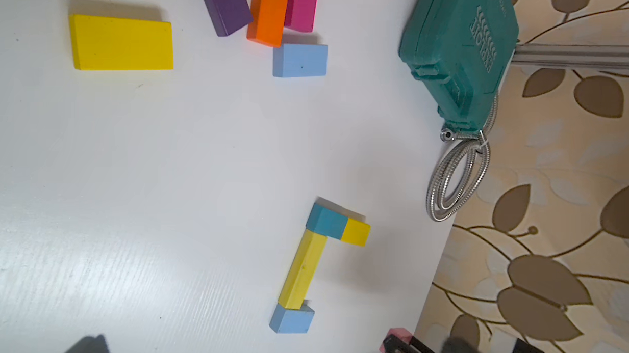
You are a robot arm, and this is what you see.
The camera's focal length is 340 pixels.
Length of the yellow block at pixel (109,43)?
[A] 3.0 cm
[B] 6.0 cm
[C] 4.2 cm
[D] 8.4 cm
B
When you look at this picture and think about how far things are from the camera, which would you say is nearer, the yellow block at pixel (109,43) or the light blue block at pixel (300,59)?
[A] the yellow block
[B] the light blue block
A
